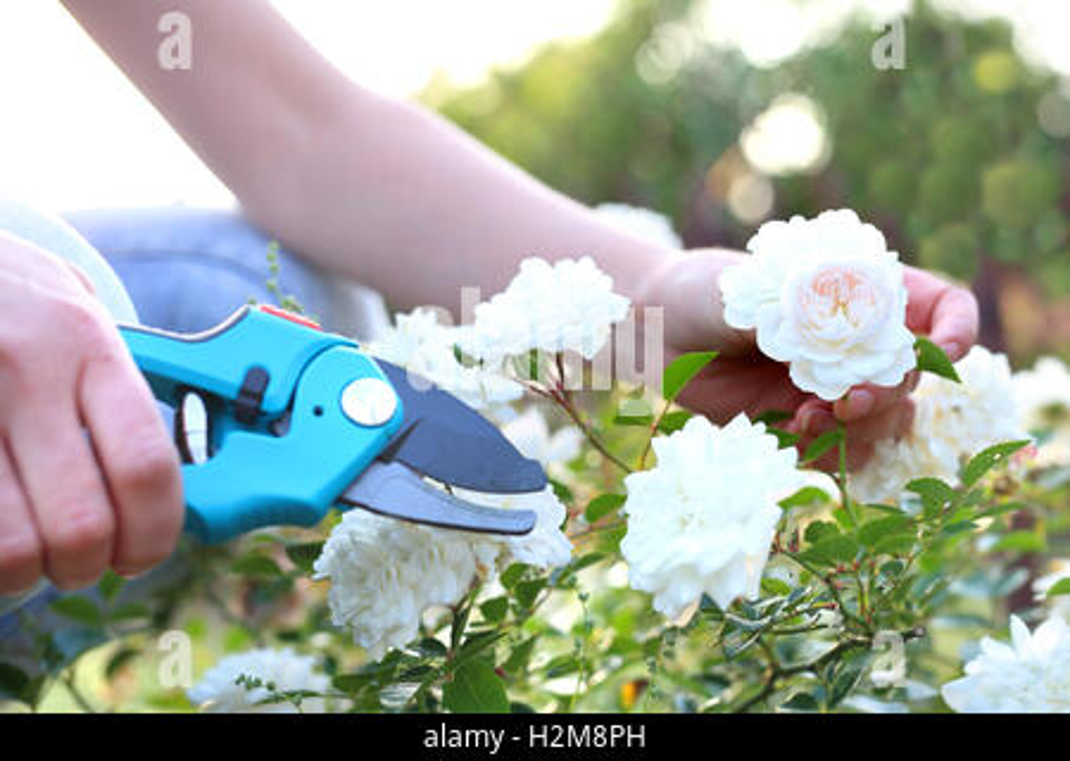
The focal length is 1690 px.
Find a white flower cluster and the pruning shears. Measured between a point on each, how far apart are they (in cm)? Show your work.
White flower cluster: pixel (424, 564), depth ≈ 53.7 cm
Pruning shears: pixel (319, 431), depth ≈ 49.9 cm
Offset across the image ≈ 5.2 cm
Depth offset = 53.7 - 49.9 = 3.8 cm
Total distance = √(offset across the image² + depth offset²) = √(5.2² + 3.8²) = 6.4 cm
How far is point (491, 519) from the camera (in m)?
0.50
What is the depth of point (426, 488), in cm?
49.8
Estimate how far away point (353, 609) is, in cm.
54.2
